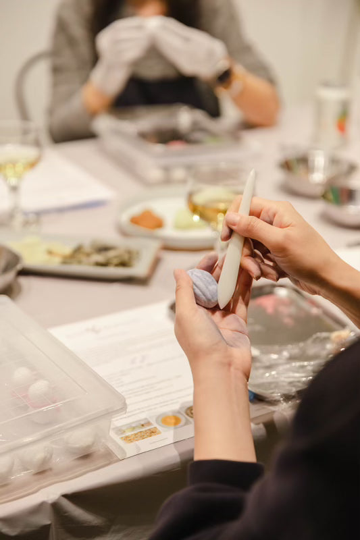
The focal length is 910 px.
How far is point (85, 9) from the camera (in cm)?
201.3
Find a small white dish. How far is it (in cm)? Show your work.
Pixel: (167, 213)
Opposite edges: (126, 200), (214, 242)
Apparent span = sqrt((214 - 126)^2 + (242 - 200)^2) = 98 px
Actual span ≈ 15.3 cm
Depth = focal length * actual span / apparent span = 910 * 15.3 / 98 = 142.1 cm
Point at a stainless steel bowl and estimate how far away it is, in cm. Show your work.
Pixel: (313, 172)
Opposite edges: (284, 177), (354, 165)
Apparent span = sqrt((354 - 284)^2 + (177 - 165)^2) = 71 px
Actual span ≈ 12.5 cm
Depth = focal length * actual span / apparent span = 910 * 12.5 / 71 = 160.2 cm
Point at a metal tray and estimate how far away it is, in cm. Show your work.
Pixel: (287, 340)
Opposite edges: (279, 399), (295, 289)
Apparent span = sqrt((295 - 279)^2 + (399 - 289)^2) = 111 px
Actual span ≈ 13.6 cm
Depth = focal length * actual span / apparent span = 910 * 13.6 / 111 = 111.5 cm
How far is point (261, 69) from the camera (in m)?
2.062
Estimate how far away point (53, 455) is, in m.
0.936
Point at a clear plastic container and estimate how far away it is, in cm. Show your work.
Pixel: (168, 141)
Opposite edges: (99, 138), (256, 146)
Apparent span = sqrt((256 - 99)^2 + (146 - 138)^2) = 157 px
Actual span ≈ 29.1 cm
Depth = focal length * actual span / apparent span = 910 * 29.1 / 157 = 168.7 cm
